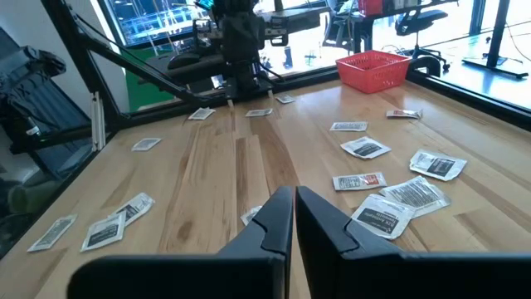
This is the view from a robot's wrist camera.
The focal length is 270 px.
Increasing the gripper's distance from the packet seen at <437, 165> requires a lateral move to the left.
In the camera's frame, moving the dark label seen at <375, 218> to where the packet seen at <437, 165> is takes 10.0 centimetres to the right, 5.3 centimetres up and 5.5 centimetres forward.
